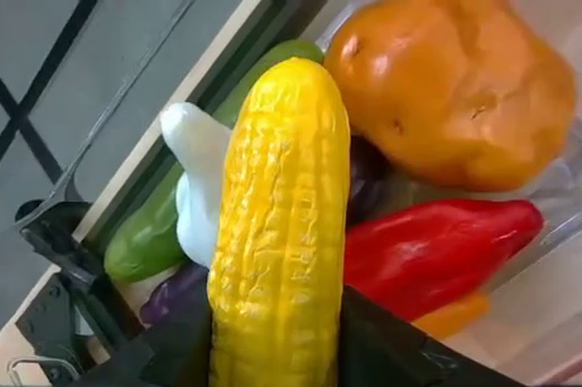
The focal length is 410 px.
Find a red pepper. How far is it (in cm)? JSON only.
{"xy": [427, 252], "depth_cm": 14.4}
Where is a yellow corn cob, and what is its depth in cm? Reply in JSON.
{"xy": [275, 270], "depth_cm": 8.3}
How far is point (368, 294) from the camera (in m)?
0.15
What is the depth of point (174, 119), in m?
0.12
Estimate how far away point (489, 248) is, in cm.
13.7
